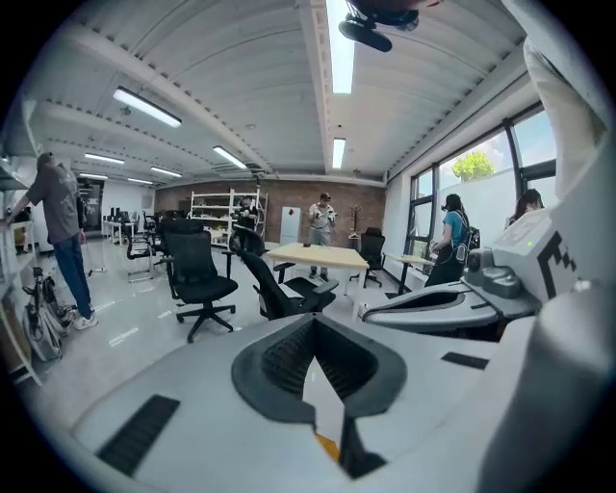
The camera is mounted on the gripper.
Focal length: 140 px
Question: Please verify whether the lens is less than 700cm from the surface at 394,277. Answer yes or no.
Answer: yes

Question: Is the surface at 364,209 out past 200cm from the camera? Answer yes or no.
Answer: yes

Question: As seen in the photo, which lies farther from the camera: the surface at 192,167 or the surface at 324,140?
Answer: the surface at 192,167

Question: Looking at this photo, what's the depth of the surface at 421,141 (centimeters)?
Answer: 202cm

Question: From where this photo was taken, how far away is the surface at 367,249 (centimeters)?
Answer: 298cm

